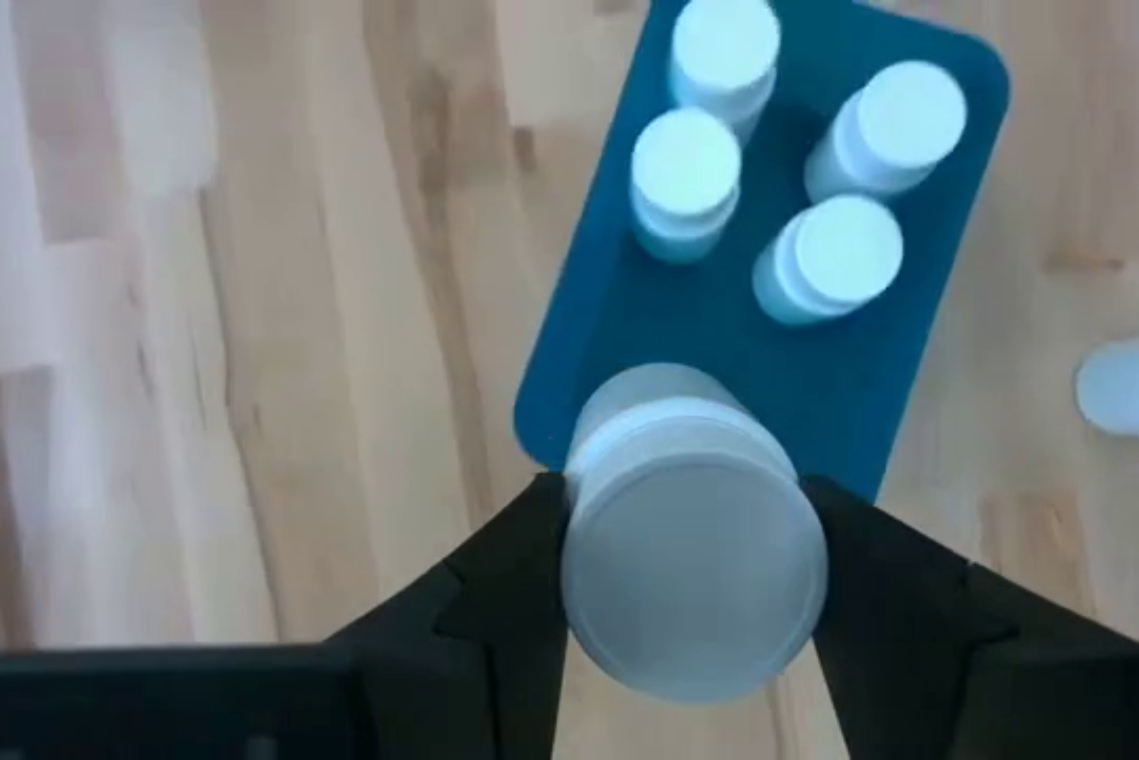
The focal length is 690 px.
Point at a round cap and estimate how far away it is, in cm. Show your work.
Position in the image: (914, 104)
Edges: (859, 115), (967, 115)
Apparent size = 967 - 859 = 108 px
Actual size ≈ 3.5 cm
Distance = focal length × actual size / apparent size = 690 × 3.5 / 108 = 22.4 cm
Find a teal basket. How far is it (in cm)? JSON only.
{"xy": [819, 378], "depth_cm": 30.4}
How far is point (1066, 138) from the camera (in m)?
0.310
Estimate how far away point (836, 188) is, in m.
0.260
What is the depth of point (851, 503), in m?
0.093
